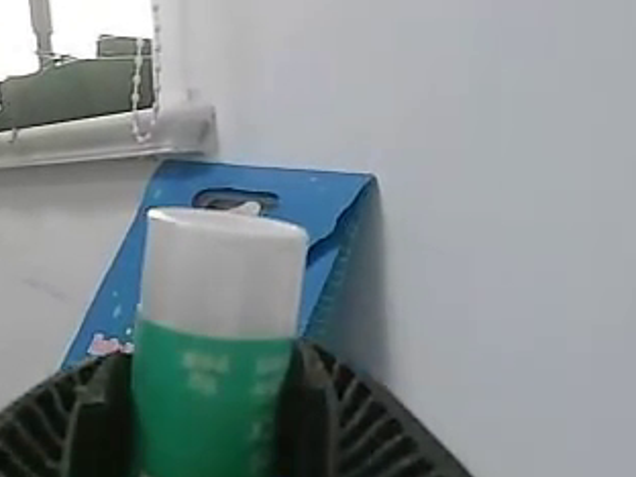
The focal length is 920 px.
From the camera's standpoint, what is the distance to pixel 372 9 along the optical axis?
0.52 metres

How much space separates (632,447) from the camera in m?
0.44

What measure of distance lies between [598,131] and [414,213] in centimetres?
11.2

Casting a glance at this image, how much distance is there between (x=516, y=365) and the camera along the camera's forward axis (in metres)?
0.48

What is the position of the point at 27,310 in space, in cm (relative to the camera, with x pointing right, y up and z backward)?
(-25.7, -6.4, -80.4)

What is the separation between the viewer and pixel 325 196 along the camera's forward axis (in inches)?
20.88

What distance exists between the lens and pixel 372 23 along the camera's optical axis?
0.52 meters

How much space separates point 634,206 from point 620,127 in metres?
0.04

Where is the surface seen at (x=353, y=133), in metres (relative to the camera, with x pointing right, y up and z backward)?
(0.021, 0.061, -0.533)

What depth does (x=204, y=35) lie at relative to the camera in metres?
0.61

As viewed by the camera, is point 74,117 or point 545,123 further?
point 74,117

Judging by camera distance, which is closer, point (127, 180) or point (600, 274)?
point (600, 274)

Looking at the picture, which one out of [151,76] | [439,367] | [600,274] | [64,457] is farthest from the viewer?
[151,76]

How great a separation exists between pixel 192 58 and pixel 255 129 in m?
0.08

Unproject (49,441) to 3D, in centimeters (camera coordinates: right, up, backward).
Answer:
(-2.9, -2.2, -9.9)

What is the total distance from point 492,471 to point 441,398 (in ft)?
0.15

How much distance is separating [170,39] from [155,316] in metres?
0.56

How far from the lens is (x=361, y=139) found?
530mm

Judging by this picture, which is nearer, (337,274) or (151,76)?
(337,274)

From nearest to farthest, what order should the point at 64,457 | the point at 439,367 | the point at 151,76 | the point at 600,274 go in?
1. the point at 64,457
2. the point at 600,274
3. the point at 439,367
4. the point at 151,76

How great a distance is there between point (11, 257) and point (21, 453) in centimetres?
76.2

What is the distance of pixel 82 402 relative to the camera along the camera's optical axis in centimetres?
10.2

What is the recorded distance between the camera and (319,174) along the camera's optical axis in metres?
0.54
